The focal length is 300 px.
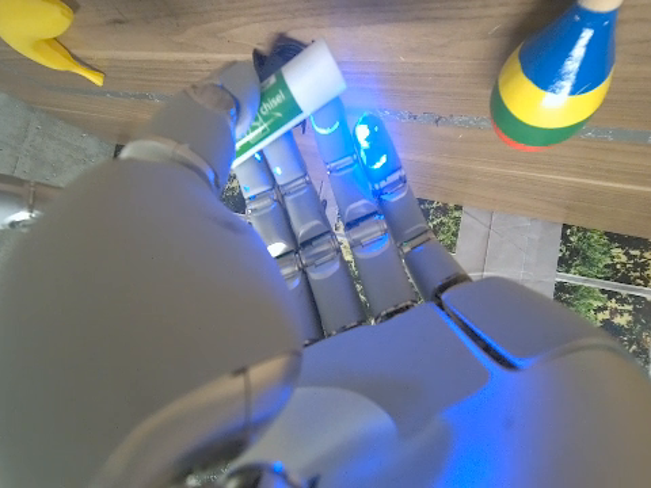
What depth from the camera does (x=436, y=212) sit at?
527 mm

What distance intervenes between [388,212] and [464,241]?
1.393 feet

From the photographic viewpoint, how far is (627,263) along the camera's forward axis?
41.5 cm

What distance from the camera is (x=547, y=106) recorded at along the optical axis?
0.513 ft

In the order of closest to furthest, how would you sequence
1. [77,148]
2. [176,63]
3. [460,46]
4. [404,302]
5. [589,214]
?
[404,302] < [460,46] < [176,63] < [589,214] < [77,148]

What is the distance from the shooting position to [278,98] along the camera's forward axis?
0.124 m

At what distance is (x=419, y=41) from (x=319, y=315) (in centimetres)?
18.7

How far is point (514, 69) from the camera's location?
16.3 cm

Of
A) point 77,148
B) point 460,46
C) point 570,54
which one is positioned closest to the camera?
point 570,54

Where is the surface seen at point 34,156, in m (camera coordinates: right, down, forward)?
(-0.665, -0.184, 0.739)

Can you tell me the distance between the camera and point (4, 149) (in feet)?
2.302

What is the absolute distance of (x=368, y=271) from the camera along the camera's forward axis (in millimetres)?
125

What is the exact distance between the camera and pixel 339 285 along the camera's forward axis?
13.0 centimetres

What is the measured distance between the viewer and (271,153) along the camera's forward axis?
0.460 feet

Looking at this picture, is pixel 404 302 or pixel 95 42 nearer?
pixel 404 302

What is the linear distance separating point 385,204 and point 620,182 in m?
0.325

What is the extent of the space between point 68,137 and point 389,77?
868 mm

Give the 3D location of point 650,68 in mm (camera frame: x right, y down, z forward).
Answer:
(194, -96, 173)

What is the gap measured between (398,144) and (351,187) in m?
0.258

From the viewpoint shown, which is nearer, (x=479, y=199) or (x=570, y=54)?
(x=570, y=54)

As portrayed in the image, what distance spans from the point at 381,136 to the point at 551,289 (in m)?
0.459

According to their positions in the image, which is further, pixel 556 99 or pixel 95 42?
pixel 95 42

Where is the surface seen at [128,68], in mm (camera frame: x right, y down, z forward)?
(-236, -194, 383)
